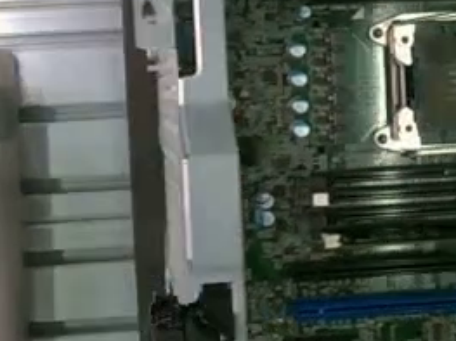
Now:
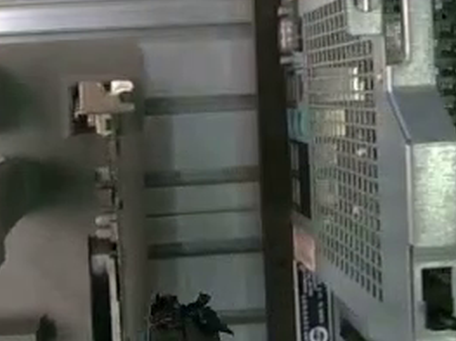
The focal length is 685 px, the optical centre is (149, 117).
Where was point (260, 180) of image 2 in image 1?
[132, 189]
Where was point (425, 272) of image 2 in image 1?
[206, 287]
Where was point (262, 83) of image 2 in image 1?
[132, 91]
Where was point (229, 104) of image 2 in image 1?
[108, 112]
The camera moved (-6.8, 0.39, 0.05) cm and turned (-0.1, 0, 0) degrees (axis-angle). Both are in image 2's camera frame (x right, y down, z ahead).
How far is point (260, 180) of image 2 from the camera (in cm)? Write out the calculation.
Match in image 1: (132, 189)
Lens distortion: small
Without the rotation = (132, 189) rotated by (0.1, 0, 0) degrees = (132, 188)
Parallax in x = 132 - 260 = -128 px
Pixels from centre = 132 - 149 = -17 px
Depth = (focal length * move right - pixels from centre * move ahead) / parallax = (685 * (-6.8) - (-17) * 0.05) / (-128) = (-4658 - (-0.85)) / (-128) = -4657.15 / (-128) = 36.4 cm
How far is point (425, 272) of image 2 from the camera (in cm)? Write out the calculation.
Match in image 1: (206, 287)
Lens distortion: small
Without the rotation = (206, 287) rotated by (0.1, 0, 0) degrees = (206, 286)
Parallax in x = 206 - 425 = -219 px
Pixels from centre = 206 - 149 = 57 px
Depth = (focal length * move right - pixels from centre * move ahead) / parallax = (685 * (-6.8) - 57 * 0.05) / (-219) = (-4658 - 2.85) / (-219) = -4660.85 / (-219) = 21.3 cm
